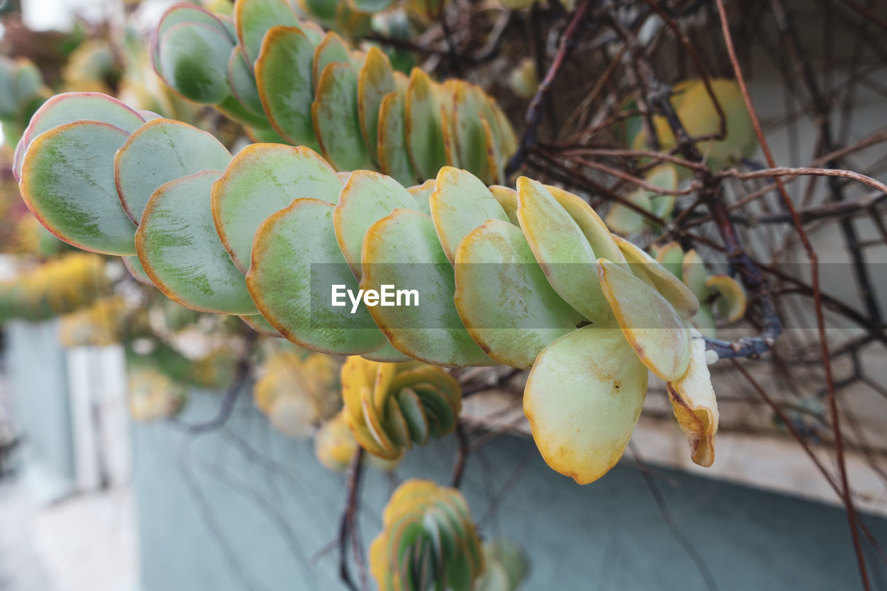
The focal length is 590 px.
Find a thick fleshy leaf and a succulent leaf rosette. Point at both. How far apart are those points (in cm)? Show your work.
Thick fleshy leaf: pixel (585, 401), depth ≈ 20.1 cm
Succulent leaf rosette: pixel (369, 243), depth ≈ 19.5 cm
Offset across the image ≈ 8.9 cm
Depth offset = 20.1 − 19.5 = 0.6 cm
Total distance = √(offset across the image² + depth offset²) = √(8.9² + 0.6²) = 8.9 cm
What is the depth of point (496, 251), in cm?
20.3
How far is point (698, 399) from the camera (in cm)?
19.6
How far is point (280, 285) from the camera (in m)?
0.203
